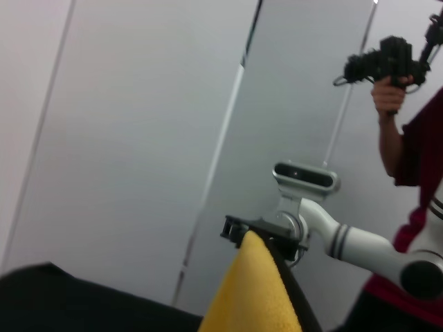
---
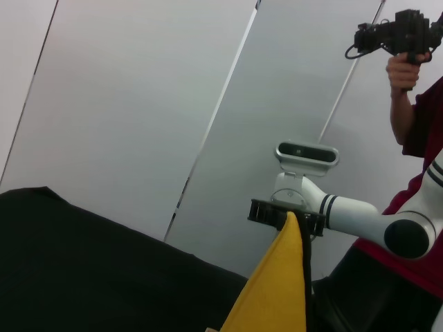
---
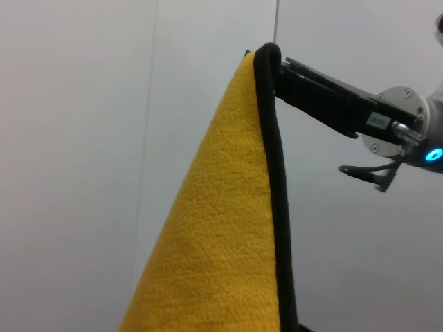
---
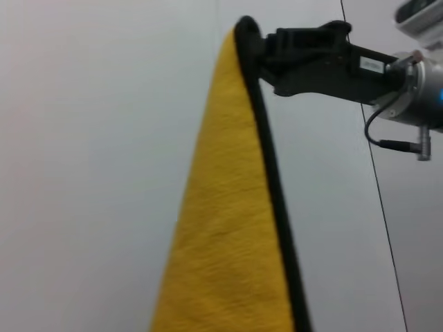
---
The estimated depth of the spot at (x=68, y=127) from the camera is forty-nine centimetres.
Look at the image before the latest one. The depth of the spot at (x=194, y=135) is seventy-one centimetres.
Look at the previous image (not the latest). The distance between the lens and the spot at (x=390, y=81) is eighty-four centimetres.
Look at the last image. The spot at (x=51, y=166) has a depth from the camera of forty-seven centimetres.
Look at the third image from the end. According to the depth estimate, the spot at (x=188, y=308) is seventy-seven centimetres from the camera.
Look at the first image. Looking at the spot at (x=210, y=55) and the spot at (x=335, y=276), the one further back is the spot at (x=335, y=276).
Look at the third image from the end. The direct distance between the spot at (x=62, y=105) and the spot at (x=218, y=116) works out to thirty-five centimetres.
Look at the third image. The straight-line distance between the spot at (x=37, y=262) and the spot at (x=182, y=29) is forty-two centimetres.
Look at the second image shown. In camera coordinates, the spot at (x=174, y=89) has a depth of ninety-one centimetres.
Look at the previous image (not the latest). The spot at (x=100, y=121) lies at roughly fifty-four centimetres from the camera.
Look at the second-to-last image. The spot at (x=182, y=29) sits sixty-eight centimetres from the camera.
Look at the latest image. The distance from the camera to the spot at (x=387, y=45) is eighty-seven centimetres.
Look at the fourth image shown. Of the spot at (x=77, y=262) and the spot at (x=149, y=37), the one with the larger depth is the spot at (x=149, y=37).
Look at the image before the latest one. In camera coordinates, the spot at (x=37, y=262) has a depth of forty-five centimetres.
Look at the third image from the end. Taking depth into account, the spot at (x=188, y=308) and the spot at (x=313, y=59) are sixty-six centimetres apart.
